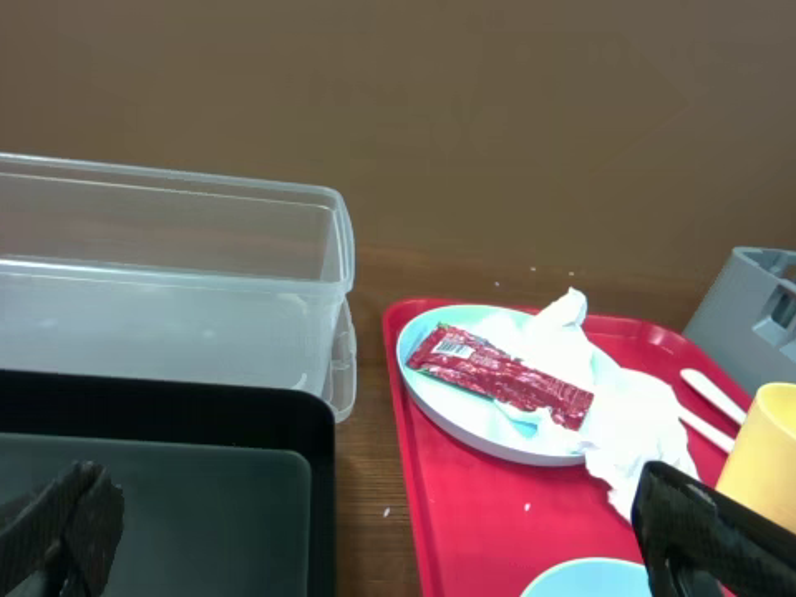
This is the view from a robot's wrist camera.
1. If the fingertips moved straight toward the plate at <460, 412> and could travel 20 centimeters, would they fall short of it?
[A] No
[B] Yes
B
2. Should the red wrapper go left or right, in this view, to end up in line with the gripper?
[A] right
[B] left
B
